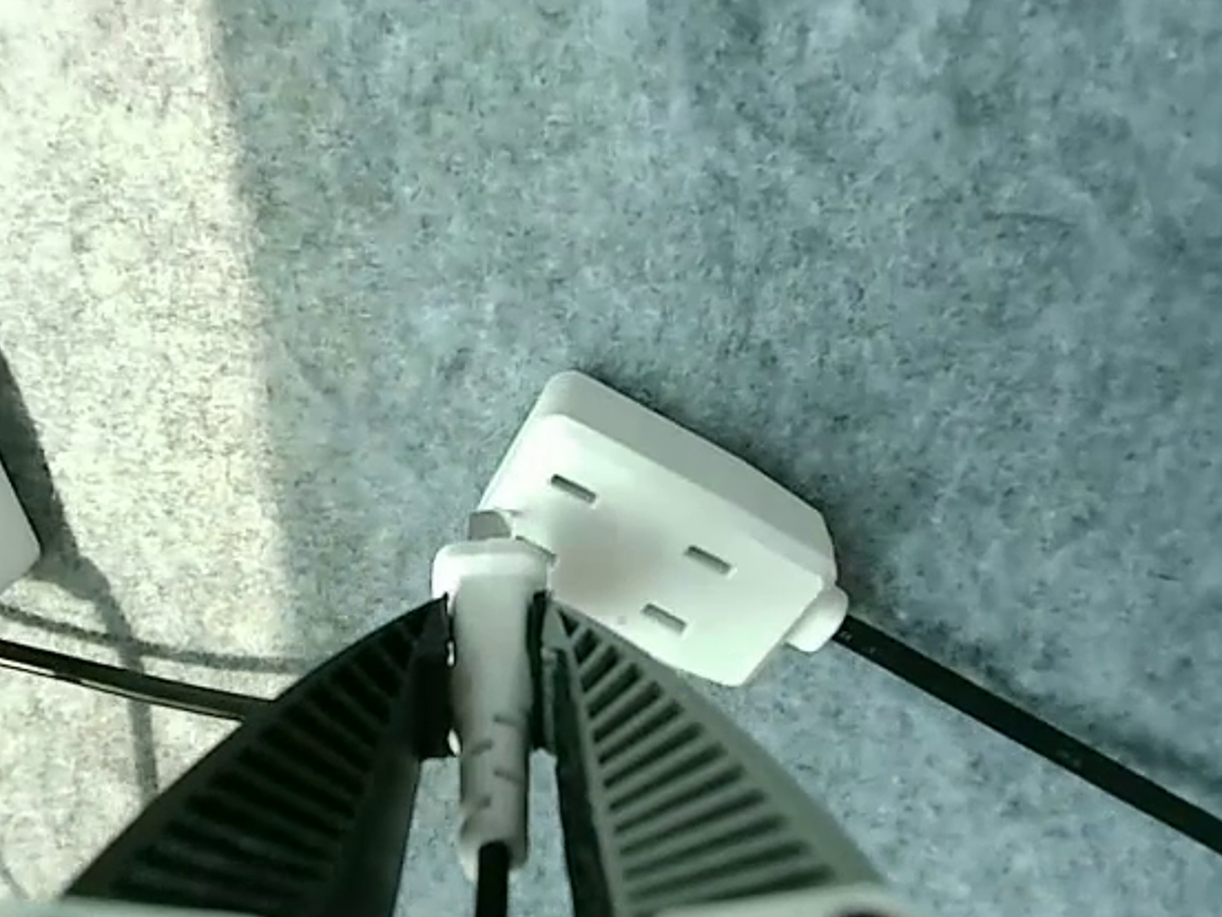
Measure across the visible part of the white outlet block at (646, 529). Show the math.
Actual size ≈ 5.9 cm
Endpoints: (507, 450), (832, 635)
Size in pixels = √((832 - 507)² + (635 - 450)²) = 374 px
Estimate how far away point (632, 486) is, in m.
0.14
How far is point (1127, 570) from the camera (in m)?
0.15
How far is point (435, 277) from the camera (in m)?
0.15
